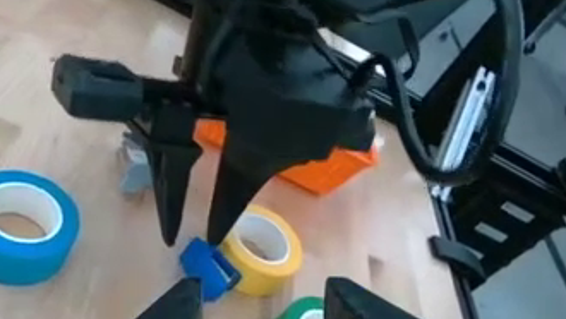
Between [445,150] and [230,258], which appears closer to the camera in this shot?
[230,258]

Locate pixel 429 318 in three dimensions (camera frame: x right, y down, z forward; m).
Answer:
(0.112, 0.124, 0.441)

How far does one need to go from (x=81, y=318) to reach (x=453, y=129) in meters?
0.471

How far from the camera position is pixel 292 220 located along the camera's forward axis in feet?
1.440

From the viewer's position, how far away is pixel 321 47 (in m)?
0.290

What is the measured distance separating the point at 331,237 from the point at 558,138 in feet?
12.381

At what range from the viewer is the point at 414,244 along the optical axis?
509 millimetres

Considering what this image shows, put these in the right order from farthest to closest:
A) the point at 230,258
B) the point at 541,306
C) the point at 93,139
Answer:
the point at 541,306 → the point at 93,139 → the point at 230,258

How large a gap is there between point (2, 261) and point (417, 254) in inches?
13.90

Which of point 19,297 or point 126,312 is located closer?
point 19,297

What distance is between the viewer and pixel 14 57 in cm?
40.5

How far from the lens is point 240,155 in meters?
0.318

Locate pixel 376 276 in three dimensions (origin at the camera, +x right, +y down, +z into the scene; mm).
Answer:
(72, 93, 444)

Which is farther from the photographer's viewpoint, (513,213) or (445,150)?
(513,213)

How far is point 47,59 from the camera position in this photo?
16.67 inches

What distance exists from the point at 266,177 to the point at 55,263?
0.126 metres

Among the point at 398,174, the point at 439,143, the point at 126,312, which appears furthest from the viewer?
the point at 439,143

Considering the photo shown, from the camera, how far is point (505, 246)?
0.769m

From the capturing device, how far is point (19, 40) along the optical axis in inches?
16.65

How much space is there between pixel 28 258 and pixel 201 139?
0.203 metres

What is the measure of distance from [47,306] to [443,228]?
1.307ft

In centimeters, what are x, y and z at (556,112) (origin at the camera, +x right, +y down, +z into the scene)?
(191.3, -32.3, 422.7)

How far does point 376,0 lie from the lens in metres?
0.222
